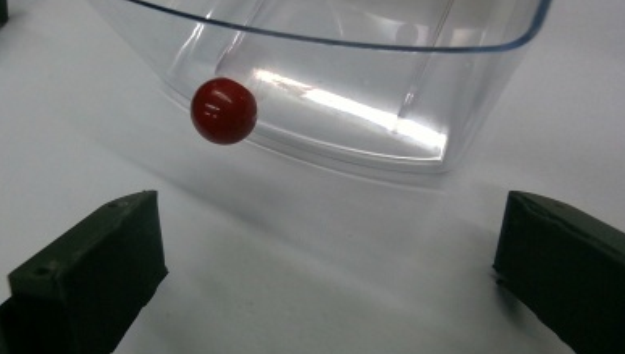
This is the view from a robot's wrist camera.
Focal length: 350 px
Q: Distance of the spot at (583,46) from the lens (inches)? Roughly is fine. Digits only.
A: 5
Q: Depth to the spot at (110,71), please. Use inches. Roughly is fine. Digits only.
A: 6
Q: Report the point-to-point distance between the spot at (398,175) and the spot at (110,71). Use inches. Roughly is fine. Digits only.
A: 5
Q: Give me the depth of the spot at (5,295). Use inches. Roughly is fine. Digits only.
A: 4
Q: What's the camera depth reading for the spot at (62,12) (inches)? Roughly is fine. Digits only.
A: 7
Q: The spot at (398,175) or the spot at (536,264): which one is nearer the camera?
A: spot at (536,264)
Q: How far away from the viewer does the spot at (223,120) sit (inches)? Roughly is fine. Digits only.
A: 3
